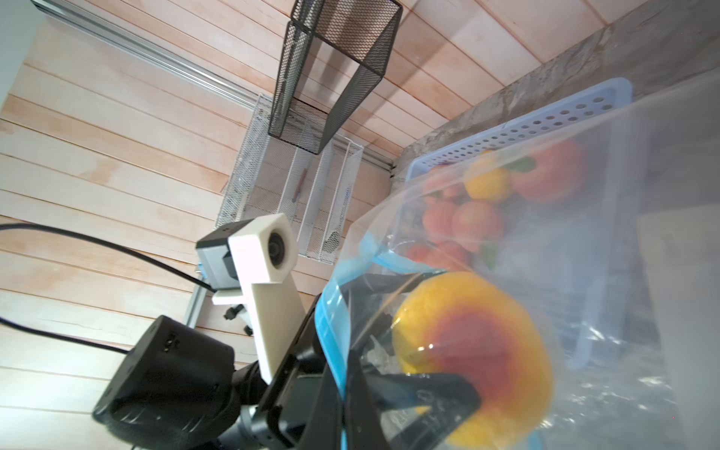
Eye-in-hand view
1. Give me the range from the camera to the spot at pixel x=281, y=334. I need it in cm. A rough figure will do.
About 16 cm.
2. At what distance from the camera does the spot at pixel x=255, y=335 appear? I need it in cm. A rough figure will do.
About 15 cm.
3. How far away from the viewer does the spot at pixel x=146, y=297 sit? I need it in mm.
About 628 mm.
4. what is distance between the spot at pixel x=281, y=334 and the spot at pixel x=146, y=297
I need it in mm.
About 662 mm.
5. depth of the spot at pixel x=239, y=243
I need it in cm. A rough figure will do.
About 14 cm.
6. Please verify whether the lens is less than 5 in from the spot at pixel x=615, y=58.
No.
